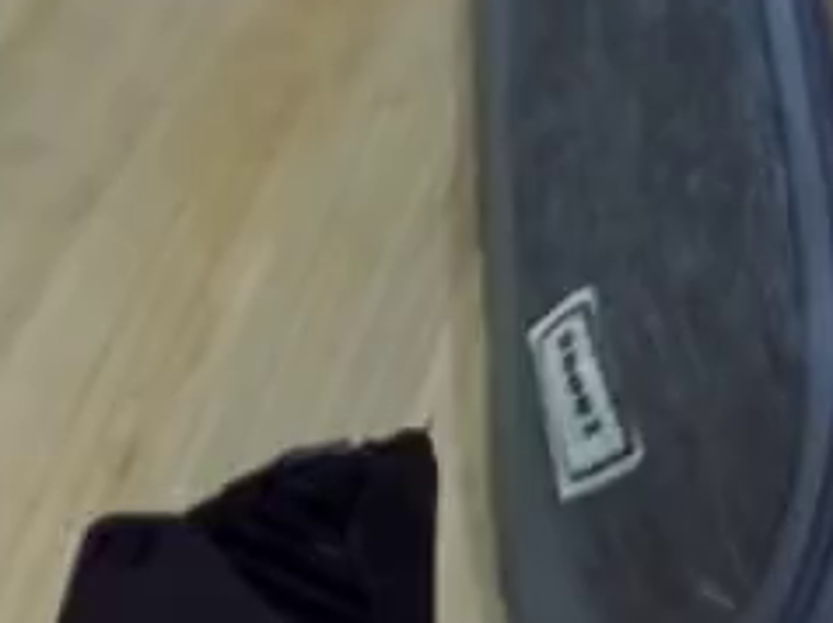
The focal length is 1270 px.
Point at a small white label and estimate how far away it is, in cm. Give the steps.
Pixel: (596, 446)
Edge pixels: (552, 312), (604, 483)
Size in the image = √((604 - 552)² + (483 - 312)²) = 179 px
Actual size ≈ 3.8 cm
Depth = focal length · actual size / size in the image = 1270 · 3.8 / 179 = 27.0 cm
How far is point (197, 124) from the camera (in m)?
0.33
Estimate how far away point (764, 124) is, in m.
0.22
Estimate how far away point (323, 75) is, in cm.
34.1
